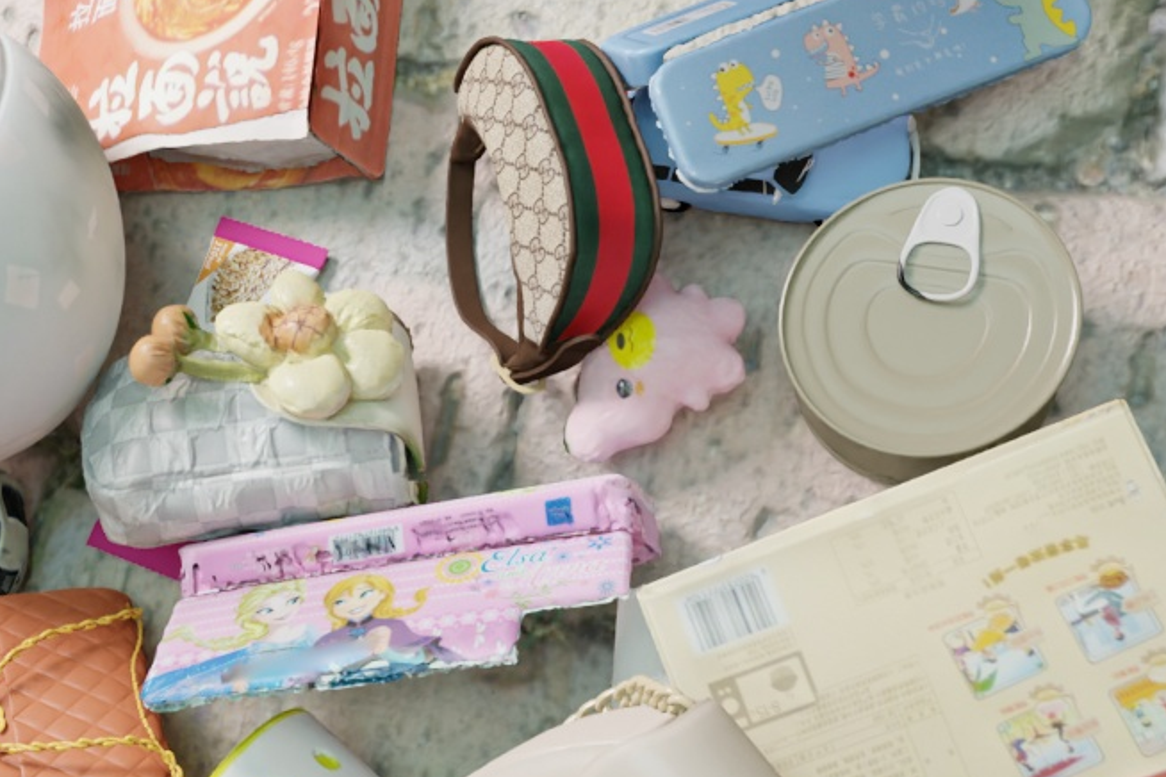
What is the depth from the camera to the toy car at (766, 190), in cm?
79.9
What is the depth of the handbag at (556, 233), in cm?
79.7
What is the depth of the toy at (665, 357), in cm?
79.9
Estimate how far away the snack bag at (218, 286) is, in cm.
88.5
